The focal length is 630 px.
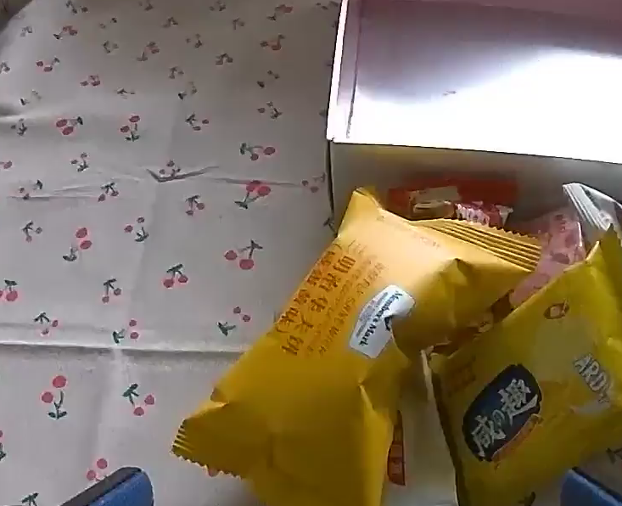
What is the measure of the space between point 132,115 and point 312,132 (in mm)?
104

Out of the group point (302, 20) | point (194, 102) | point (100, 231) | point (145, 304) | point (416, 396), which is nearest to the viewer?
point (416, 396)

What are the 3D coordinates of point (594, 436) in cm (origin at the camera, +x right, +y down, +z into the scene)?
(8.4, 5.3, 16.7)

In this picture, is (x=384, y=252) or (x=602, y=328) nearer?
(x=602, y=328)

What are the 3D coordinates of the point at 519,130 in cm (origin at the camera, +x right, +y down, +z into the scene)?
(10.6, -6.5, 31.0)

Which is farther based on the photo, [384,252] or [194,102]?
[194,102]

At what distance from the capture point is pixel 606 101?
0.325 m

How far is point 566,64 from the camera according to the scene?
345 mm

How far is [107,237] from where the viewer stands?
0.291 metres

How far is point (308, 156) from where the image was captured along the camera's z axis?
312 millimetres

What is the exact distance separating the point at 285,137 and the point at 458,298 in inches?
6.21

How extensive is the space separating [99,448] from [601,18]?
391mm

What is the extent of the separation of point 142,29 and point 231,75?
3.76 inches

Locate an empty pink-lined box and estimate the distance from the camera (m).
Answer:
[574,87], 0.332 m

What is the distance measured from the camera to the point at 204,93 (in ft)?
1.144

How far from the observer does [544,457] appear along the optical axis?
178 mm

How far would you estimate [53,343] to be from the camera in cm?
25.6

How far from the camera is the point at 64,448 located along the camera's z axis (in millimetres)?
227
